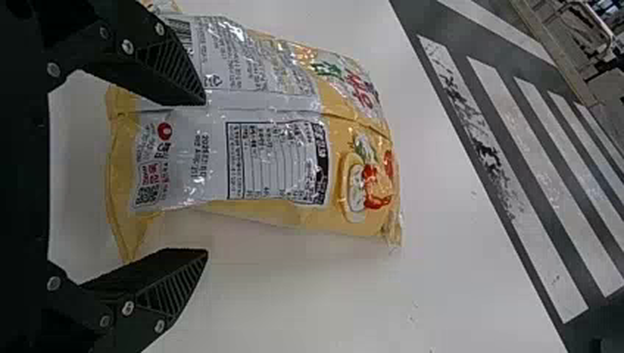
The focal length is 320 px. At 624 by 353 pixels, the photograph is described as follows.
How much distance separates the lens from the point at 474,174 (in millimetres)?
446

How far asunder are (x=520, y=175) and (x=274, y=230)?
2.67m

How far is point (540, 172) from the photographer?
104.01 inches

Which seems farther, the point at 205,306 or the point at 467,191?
the point at 467,191

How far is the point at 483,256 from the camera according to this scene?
365 mm

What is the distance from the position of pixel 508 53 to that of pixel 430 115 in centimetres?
436.4

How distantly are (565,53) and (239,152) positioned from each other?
7123 mm

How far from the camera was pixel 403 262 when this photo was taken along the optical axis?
11.62 inches

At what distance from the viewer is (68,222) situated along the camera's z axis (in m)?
0.17

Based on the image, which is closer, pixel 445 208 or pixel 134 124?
pixel 134 124

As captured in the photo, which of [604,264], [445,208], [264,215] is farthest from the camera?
[604,264]

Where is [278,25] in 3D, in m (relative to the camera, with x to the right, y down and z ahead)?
(-0.044, -0.174, 0.371)

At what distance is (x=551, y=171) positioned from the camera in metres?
2.78

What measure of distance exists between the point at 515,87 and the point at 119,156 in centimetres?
405.2

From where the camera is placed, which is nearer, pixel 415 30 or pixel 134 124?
pixel 134 124

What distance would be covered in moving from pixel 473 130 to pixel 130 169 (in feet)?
8.22

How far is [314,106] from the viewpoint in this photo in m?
0.22

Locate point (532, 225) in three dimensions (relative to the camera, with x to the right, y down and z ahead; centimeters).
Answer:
(143.0, 33.8, 210.9)

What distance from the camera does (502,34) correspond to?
13.992 ft

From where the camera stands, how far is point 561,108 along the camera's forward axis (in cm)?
403.5

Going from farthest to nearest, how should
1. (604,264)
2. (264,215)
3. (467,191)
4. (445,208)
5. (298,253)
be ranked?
(604,264) → (467,191) → (445,208) → (298,253) → (264,215)

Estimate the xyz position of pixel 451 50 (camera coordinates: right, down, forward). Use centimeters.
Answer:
(121.9, -113.4, 289.1)

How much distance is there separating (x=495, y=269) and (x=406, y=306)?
157 millimetres
